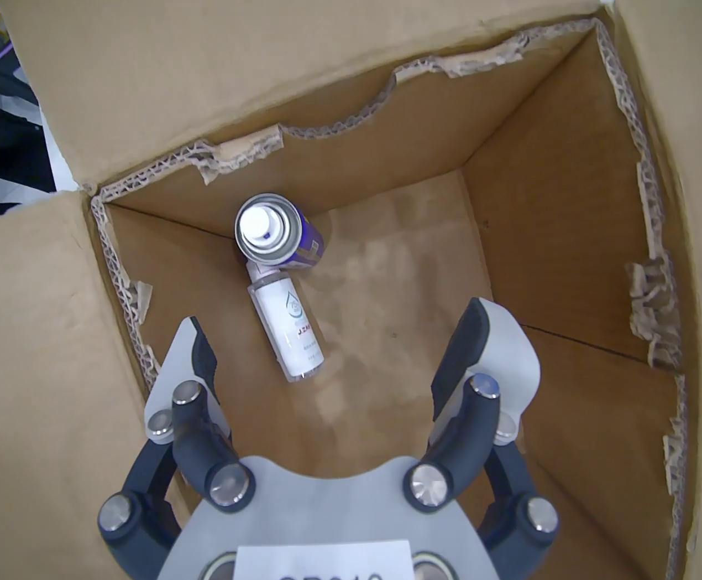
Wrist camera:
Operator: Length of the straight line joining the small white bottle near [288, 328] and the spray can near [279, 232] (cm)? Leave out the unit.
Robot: 9.4
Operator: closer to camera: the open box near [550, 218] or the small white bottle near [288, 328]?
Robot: open box
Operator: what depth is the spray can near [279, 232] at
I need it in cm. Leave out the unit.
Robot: 15.5
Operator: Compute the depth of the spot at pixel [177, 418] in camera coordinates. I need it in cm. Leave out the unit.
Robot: 7.2
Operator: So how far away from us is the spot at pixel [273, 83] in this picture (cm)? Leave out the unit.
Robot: 9.6
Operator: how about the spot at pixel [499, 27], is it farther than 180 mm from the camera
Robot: no
